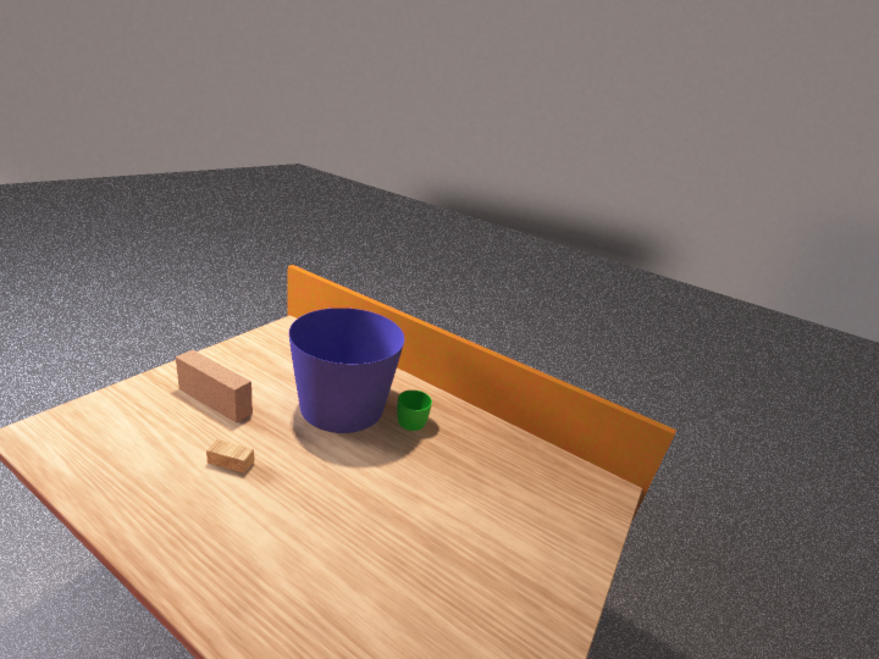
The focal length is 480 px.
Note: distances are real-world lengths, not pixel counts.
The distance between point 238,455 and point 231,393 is 15.8 cm.
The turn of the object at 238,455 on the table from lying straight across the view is 11°.
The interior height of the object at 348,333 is 20.2 cm.
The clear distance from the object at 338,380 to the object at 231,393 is 9.3 cm.
